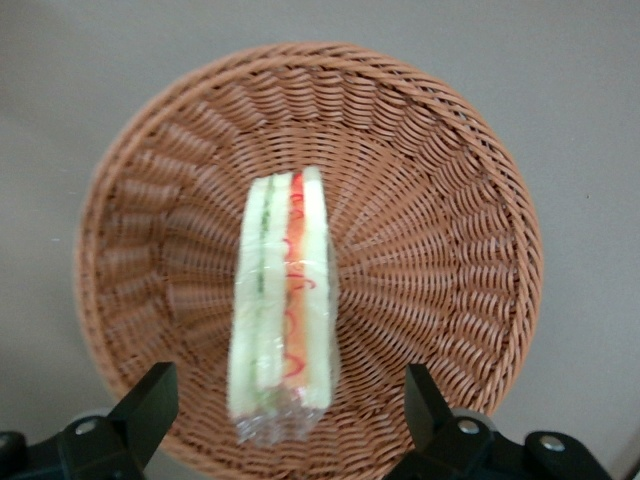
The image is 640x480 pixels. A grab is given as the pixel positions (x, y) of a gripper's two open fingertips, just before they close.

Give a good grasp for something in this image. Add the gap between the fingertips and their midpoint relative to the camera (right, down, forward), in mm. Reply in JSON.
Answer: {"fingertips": [[222, 374], [347, 333]], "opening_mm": 69, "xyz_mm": [-20, 56, 199]}

